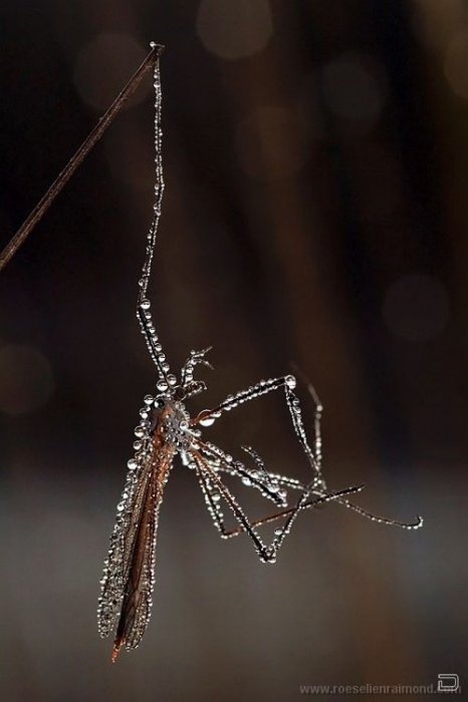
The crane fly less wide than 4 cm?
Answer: Yes
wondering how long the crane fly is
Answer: 3.6 cm
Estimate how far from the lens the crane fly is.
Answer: 6.4 cm
